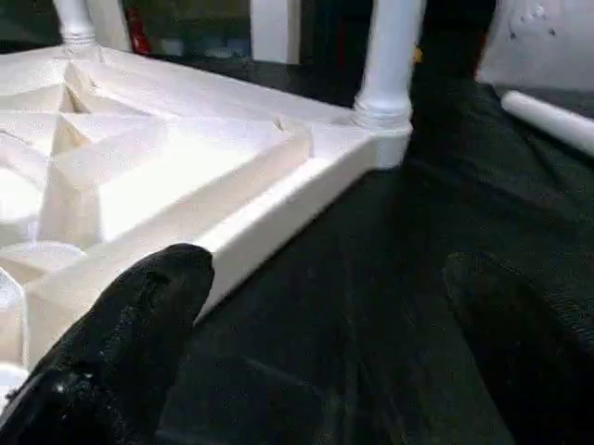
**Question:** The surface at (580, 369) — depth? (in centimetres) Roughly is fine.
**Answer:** 6 cm

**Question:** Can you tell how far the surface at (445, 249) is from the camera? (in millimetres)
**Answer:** 298 mm

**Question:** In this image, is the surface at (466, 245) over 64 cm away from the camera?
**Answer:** no

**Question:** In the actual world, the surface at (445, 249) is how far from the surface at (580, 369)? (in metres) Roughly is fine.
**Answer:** 0.25 m

